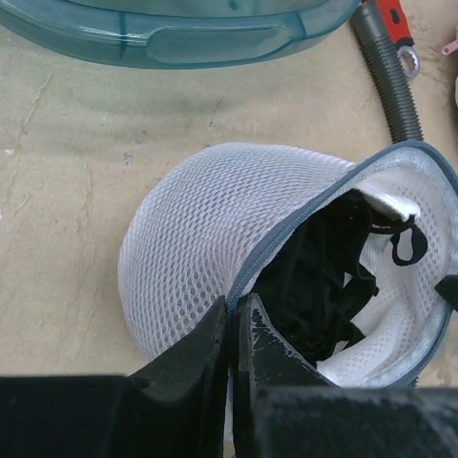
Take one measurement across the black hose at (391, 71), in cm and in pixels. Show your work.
True size ≈ 2.5 cm
Edge pixels: (373, 78), (402, 67)
Size in the image = sqrt((402 - 373)^2 + (78 - 67)^2) = 31 px
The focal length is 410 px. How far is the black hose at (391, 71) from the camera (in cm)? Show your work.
Distance = focal length * true size / size in the image = 410 * 2.5 / 31 = 33.1 cm
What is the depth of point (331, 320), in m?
0.218
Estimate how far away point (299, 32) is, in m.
0.226
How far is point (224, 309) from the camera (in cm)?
12.9
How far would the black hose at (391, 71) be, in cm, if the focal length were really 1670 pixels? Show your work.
Distance = focal length * true size / size in the image = 1670 * 2.5 / 31 = 134.7 cm
